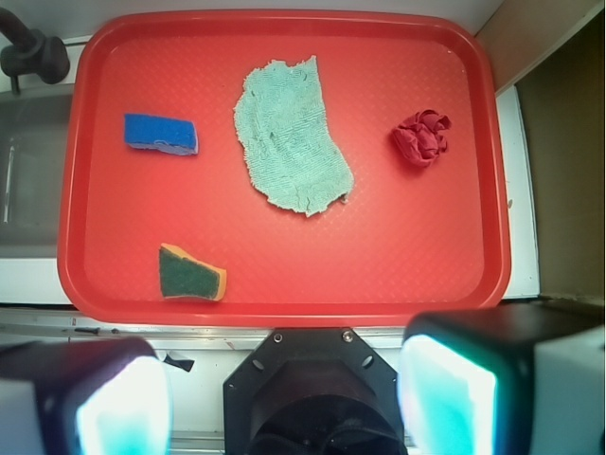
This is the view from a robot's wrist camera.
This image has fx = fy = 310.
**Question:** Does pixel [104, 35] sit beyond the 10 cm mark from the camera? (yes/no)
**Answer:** Yes.

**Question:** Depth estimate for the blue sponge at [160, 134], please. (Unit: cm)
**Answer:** 27.2 cm.

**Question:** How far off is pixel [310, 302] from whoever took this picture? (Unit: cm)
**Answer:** 28.0 cm.

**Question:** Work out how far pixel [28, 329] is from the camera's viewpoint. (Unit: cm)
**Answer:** 27.6 cm.

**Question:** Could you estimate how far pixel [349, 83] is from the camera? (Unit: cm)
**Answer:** 29.7 cm.

